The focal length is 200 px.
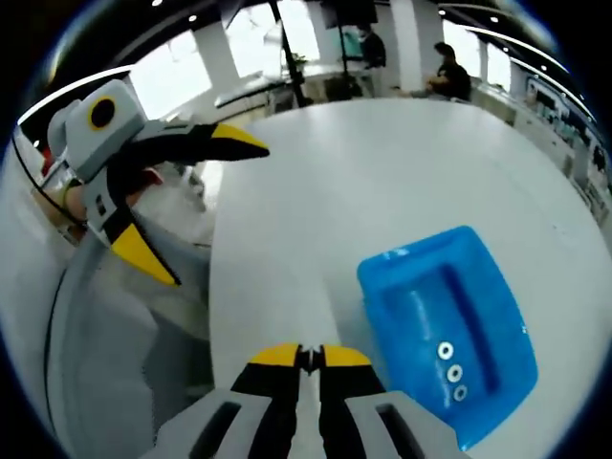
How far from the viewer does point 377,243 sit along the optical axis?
21.7cm

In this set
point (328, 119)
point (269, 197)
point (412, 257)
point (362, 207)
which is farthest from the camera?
point (328, 119)

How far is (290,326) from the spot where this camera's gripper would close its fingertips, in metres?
0.06

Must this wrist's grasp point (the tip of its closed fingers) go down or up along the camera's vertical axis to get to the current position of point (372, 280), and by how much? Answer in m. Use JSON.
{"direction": "up", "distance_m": 0.036}

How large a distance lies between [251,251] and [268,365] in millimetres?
180

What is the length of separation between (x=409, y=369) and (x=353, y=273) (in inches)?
4.39

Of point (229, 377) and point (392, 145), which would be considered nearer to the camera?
point (229, 377)

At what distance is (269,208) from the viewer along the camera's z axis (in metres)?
0.28

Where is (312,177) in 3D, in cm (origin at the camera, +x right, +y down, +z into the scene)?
(0.6, -10.8, 31.0)

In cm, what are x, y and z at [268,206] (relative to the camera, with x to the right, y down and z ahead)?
(-5.8, -5.6, 28.6)

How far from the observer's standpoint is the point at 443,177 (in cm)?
26.8

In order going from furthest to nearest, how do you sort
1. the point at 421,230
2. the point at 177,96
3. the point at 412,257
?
the point at 177,96 > the point at 421,230 > the point at 412,257

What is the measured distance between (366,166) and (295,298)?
0.24m

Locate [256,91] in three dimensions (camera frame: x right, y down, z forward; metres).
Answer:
(-0.174, -0.518, 0.521)

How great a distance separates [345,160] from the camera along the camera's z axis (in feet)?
1.07

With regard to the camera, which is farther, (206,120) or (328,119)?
(206,120)

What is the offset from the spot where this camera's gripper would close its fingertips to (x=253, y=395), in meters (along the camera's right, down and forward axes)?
(-0.022, -0.012, -0.074)

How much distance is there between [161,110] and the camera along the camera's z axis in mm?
2531

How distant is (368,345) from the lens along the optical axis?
0.16m

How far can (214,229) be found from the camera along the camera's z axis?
0.28 meters

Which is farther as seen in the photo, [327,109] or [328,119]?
[327,109]

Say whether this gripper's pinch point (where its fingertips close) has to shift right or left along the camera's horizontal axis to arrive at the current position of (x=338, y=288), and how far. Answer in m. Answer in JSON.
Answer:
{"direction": "right", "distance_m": 0.026}

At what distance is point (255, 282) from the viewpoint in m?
0.21

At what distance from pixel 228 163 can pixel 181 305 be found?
336 millimetres

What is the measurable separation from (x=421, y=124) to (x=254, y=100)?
391.0 cm

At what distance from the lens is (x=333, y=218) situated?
25.0cm

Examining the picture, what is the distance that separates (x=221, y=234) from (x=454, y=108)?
0.92 meters
